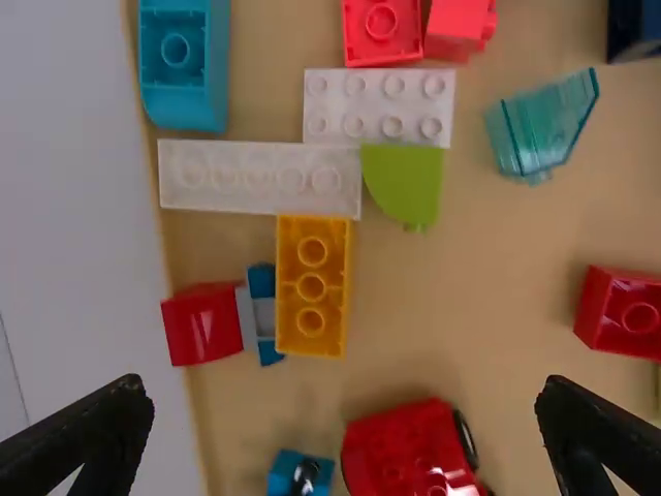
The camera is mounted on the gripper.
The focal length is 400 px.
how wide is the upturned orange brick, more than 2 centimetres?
Yes
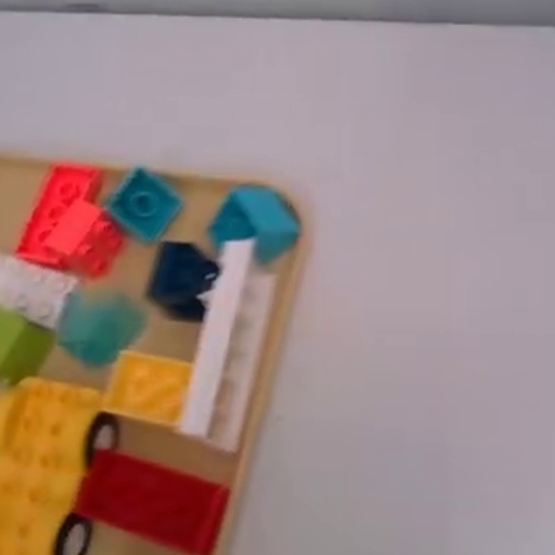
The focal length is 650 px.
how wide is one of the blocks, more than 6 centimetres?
No
